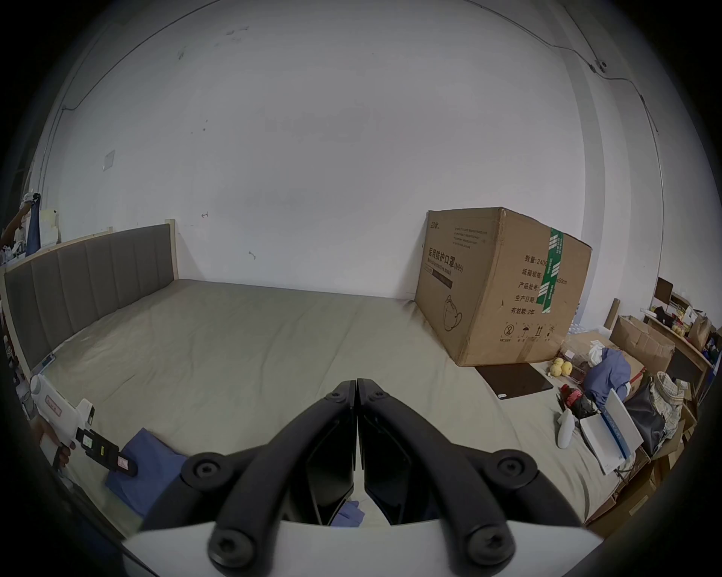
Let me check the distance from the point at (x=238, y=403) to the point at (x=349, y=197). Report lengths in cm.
96.4
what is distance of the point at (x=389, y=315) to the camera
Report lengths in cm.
92.6
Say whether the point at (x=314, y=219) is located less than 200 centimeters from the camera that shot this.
yes
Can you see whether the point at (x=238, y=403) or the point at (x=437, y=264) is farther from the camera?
point at (x=437, y=264)
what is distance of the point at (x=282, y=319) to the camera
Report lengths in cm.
77.3
